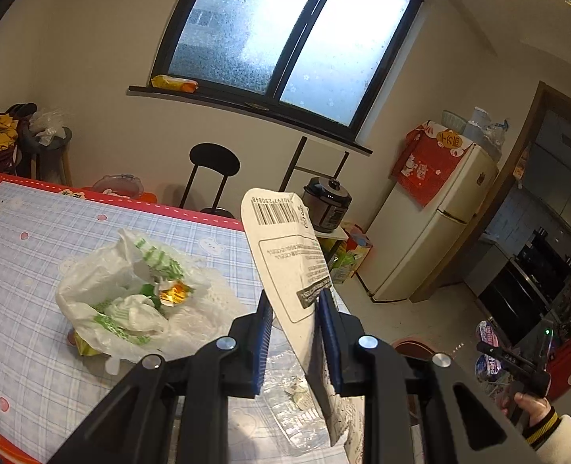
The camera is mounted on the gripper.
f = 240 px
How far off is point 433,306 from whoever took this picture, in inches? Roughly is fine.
80
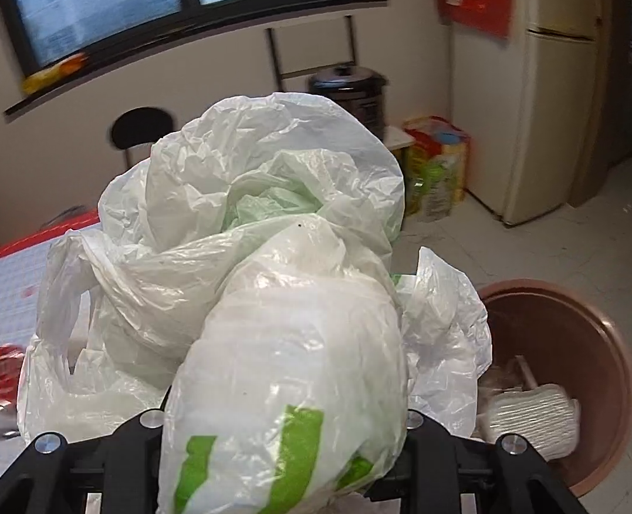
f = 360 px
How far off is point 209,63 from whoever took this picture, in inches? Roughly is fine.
46
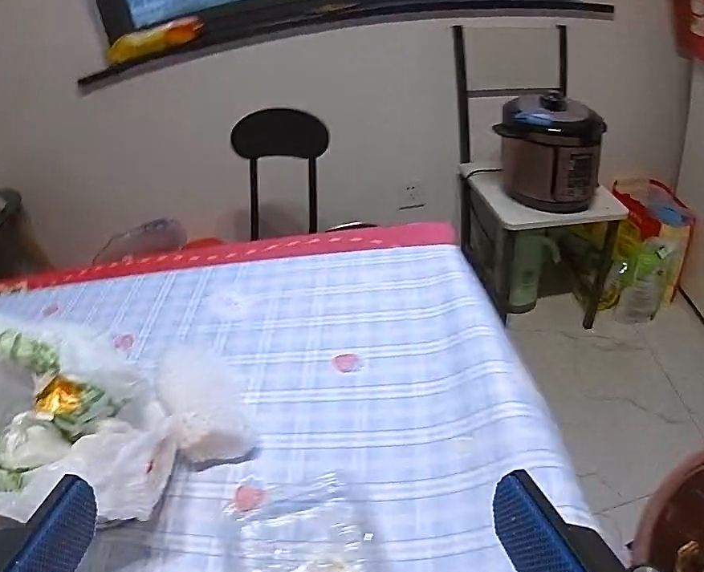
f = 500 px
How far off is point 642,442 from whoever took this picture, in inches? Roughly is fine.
44
